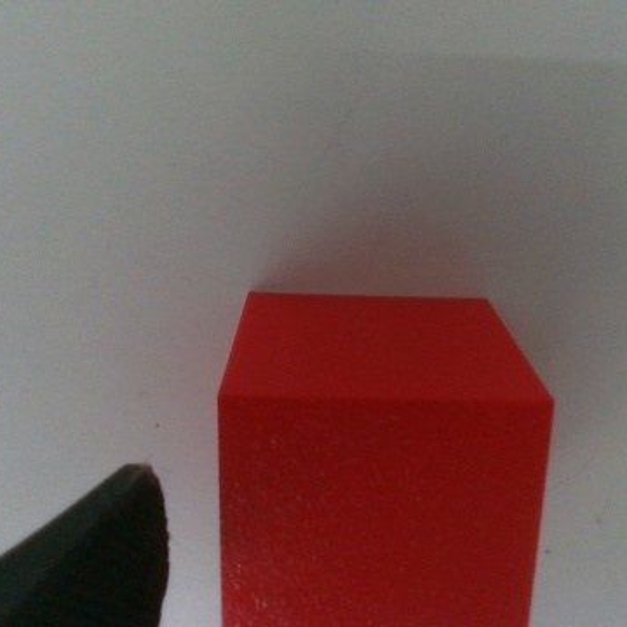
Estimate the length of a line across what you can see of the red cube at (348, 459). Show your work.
True span ≈ 4.7 cm
Opposite edges: (220, 459), (547, 459)
Apparent span = 547 − 220 = 327 px
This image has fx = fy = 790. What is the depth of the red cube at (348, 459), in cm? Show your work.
Distance from the camera = focal length × true span ÷ apparent span = 790 × 4.7 ÷ 327 = 11.4 cm
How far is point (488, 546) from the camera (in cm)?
11.6
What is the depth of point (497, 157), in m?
0.151
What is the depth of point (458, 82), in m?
0.147
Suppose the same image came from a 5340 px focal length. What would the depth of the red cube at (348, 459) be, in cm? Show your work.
Distance from the camera = focal length × true span ÷ apparent span = 5340 × 4.7 ÷ 327 = 76.8 cm
